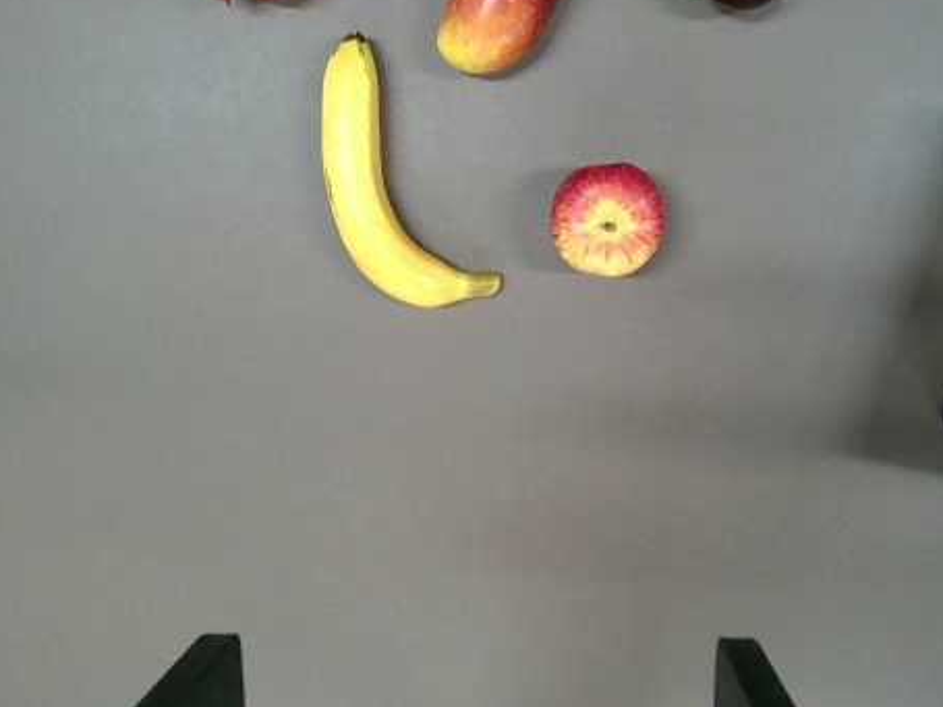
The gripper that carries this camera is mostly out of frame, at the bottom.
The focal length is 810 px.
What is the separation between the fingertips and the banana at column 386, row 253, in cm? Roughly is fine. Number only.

41

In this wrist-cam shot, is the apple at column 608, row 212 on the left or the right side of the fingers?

right

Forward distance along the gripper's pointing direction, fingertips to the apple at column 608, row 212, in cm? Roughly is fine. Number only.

35

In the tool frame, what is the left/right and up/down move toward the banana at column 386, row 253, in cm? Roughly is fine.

left: 9; up: 11

